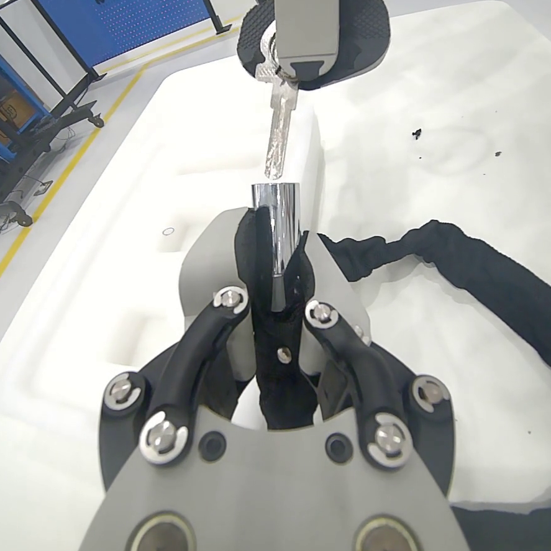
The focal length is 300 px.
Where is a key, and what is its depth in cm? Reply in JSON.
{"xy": [285, 92], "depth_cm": 11.5}
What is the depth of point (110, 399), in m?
0.069
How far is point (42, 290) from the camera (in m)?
0.304
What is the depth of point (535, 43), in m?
0.343
